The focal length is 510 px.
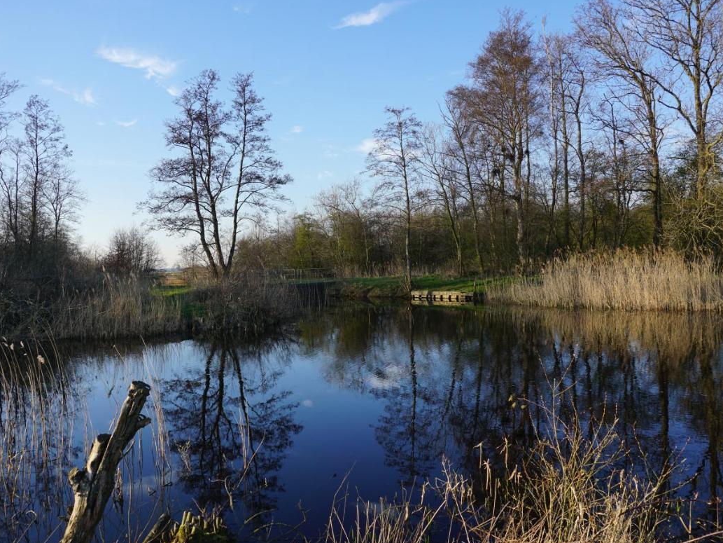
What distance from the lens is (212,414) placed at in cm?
644

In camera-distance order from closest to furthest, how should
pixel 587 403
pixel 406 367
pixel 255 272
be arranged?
pixel 587 403, pixel 406 367, pixel 255 272

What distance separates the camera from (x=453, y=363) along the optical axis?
353 inches

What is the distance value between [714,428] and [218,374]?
6.95m

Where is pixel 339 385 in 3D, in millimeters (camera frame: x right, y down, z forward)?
(-340, 1776, 7952)

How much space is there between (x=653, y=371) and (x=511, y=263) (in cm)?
1486

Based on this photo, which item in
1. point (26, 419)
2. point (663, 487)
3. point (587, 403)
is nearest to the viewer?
point (663, 487)

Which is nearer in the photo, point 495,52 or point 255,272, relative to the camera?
point 255,272

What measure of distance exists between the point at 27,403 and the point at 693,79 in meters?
18.9

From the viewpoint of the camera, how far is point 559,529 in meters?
2.53

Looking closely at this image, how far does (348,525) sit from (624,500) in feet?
6.09

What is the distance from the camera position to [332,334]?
43.8 ft

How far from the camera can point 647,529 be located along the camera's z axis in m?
2.92

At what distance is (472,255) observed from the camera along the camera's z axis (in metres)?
25.6

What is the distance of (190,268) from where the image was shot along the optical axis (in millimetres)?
17401

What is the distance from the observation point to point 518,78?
18974mm

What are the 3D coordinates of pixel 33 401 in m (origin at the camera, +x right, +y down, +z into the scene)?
(-2.99, 1.18, 4.62)

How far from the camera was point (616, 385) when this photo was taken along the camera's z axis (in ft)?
22.2

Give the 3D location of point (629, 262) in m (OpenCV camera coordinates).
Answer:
(7.49, -0.26, 14.30)

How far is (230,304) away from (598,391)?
9814 millimetres

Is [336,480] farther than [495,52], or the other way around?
[495,52]

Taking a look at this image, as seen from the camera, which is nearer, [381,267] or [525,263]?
[525,263]

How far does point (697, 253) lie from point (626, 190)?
2.91 meters
